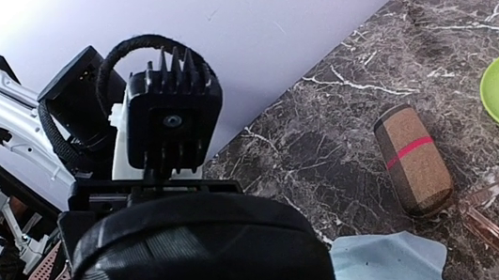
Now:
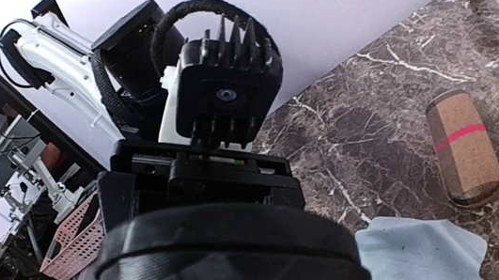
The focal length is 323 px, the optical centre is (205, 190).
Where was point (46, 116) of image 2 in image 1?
[5, 169]
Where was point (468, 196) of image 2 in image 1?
[422, 207]
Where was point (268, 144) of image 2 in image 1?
[225, 177]
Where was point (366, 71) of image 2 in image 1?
[314, 95]
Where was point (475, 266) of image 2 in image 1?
[437, 271]
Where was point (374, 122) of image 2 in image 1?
[326, 145]
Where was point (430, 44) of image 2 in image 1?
[373, 61]
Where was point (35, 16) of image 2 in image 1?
out of view
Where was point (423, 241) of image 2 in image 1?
[385, 254]
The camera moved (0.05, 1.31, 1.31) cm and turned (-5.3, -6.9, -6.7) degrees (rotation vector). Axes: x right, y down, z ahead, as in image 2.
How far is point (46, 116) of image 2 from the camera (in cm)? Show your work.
Match in image 1: (5, 169)
Lens distortion: too large to triangulate
Estimated depth: about 71.8 cm
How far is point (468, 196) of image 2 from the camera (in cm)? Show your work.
Match in image 1: (422, 207)
Lens distortion: too large to triangulate
Estimated depth: about 21.4 cm
